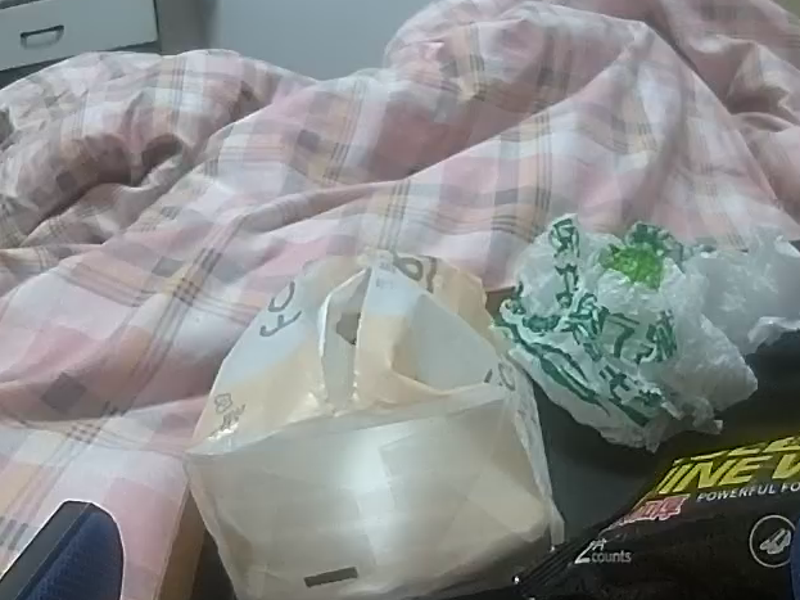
Seen through the back of a slide of this image, which side holds the black-and-yellow wipes pack at pixel <772, 535>, right or left?
(A) left
(B) right
Answer: A
If the image were flipped horizontally, which would be further left, the white tissue pack at pixel <374, 470> or the black-and-yellow wipes pack at pixel <772, 535>?
(A) the white tissue pack
(B) the black-and-yellow wipes pack
Answer: B
